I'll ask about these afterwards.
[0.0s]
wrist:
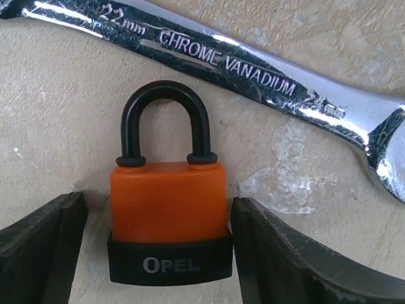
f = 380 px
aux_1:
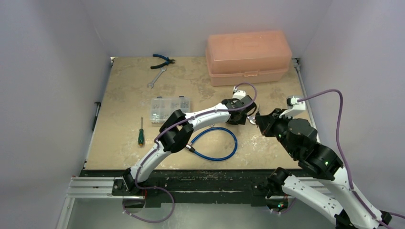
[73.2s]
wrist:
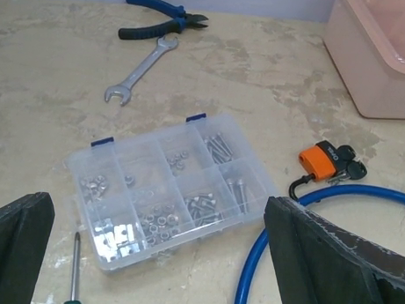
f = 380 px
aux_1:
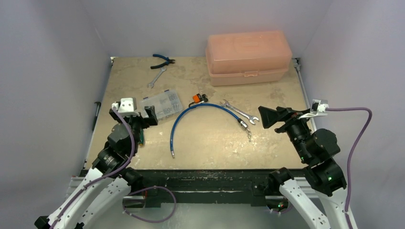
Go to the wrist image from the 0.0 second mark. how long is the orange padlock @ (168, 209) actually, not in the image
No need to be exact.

About 3 inches

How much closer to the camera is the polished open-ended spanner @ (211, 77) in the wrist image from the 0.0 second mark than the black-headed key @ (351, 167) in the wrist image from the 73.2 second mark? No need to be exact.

13 inches

